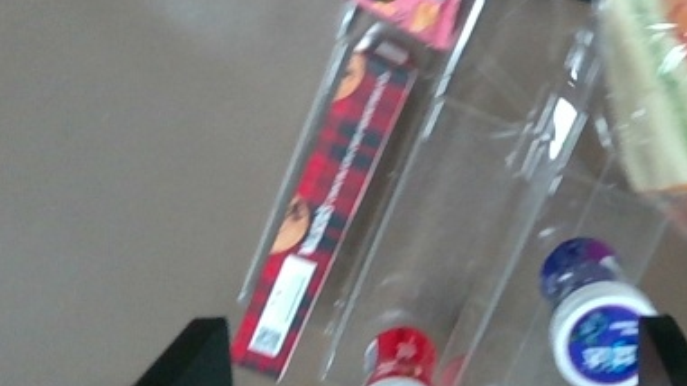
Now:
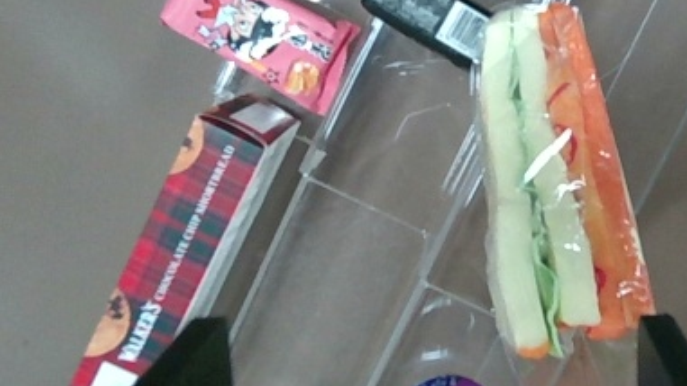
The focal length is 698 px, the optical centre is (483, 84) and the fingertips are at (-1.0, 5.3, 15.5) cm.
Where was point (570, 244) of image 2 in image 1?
out of view
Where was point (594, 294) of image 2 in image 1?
out of view
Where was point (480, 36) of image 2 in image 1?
out of view
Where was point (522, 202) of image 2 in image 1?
[662, 89]
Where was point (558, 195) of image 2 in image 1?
out of view
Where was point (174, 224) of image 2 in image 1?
[340, 140]
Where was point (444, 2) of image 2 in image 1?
out of view
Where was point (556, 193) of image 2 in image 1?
out of view
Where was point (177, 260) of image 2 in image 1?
[345, 169]
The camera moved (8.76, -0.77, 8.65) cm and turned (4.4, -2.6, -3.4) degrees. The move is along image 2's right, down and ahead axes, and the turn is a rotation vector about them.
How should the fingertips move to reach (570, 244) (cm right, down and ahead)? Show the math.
Match in image 1: out of view, so can't triangulate
Depth by eye ≈ 23.3 cm
Right of the camera = (x − centre x) × depth ÷ focal length = (570 − 483) × 23.3 ÷ 698 = 2.9 cm
Down from the camera = (y − centre y) × depth ÷ focal length = (244 − 84) × 23.3 ÷ 698 = 5.3 cm
Offset = (right, down, depth) − fingertips = (2.9, 5.3, 23.3) − (-1.0, 5.3, 15.5) = (3.9, 0.0, 7.8) cm
Is that point where the fingertips would close? no
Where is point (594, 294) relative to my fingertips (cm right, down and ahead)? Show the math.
Match in image 1: out of view, so can't triangulate
Depth by eye ≈ 22.3 cm
Right of the camera = (x − centre x) × depth ÷ focal length = (594 − 483) × 22.3 ÷ 698 = 3.5 cm
Down from the camera = (y − centre y) × depth ÷ focal length = (294 − 84) × 22.3 ÷ 698 = 6.7 cm
Offset = (right, down, depth) − fingertips = (3.5, 6.7, 22.3) − (-1.0, 5.3, 15.5) = (4.5, 1.4, 6.8) cm
Is that point where the fingertips would close? no
